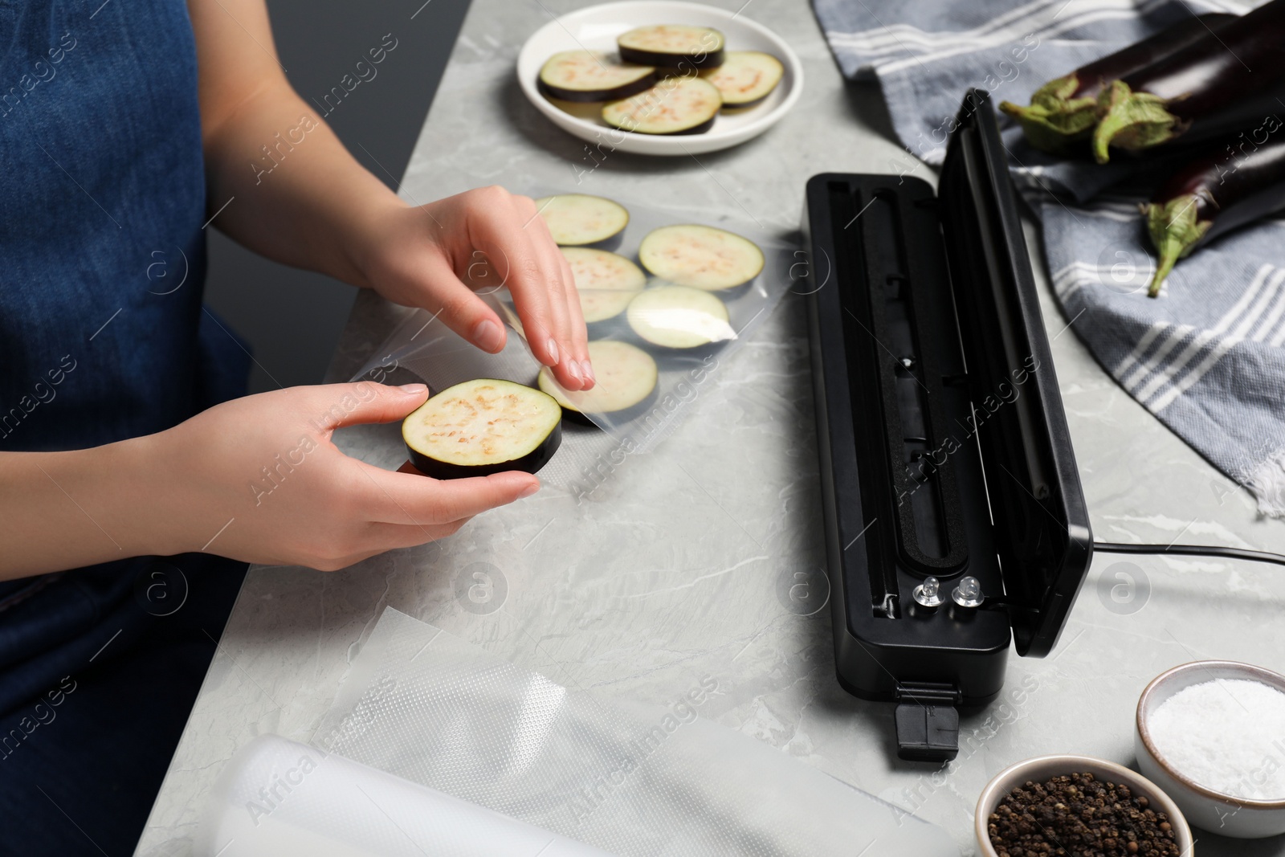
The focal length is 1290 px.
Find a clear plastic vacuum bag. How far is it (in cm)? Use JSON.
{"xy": [614, 327], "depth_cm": 64.3}
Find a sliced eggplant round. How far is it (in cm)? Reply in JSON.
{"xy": [483, 430], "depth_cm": 56.6}
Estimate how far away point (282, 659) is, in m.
0.518
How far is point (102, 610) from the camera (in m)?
0.616
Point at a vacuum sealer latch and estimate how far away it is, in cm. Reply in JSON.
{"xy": [928, 722], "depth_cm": 49.6}
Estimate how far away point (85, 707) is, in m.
0.607
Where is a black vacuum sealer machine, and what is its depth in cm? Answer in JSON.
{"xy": [938, 439], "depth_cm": 56.2}
